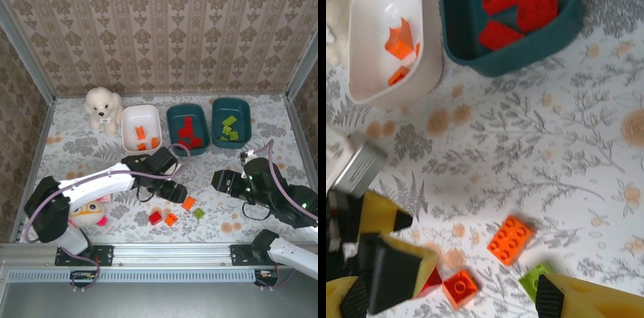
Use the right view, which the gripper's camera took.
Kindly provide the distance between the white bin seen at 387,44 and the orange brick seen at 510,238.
I'd say 37.7 cm.

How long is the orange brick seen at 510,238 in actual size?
Around 4.9 cm, longest side.

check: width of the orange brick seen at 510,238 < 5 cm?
Yes

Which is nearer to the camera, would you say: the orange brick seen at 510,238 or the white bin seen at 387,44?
The orange brick, I think.

